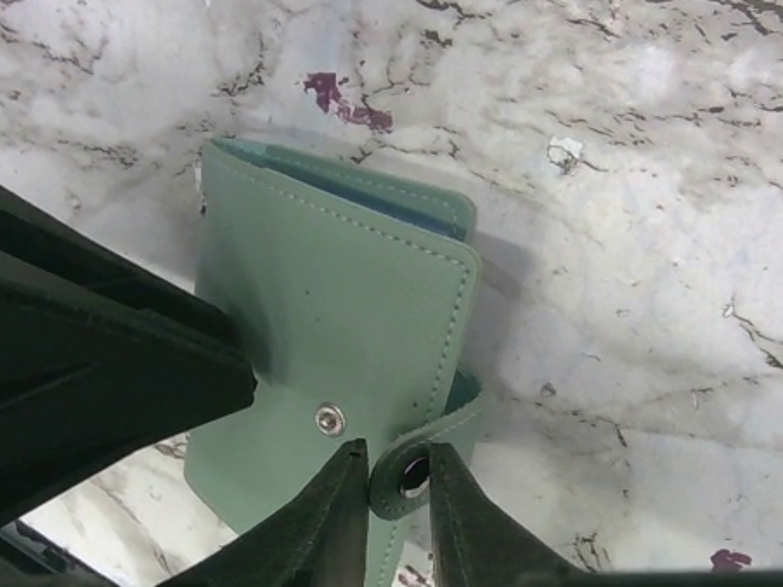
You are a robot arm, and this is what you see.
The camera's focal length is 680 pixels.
> What is the Euclidean distance from the gripper fingertips to the wallet at (x=340, y=265) (centimetres)? A rough figure will do. Don't use digits.
Four centimetres.
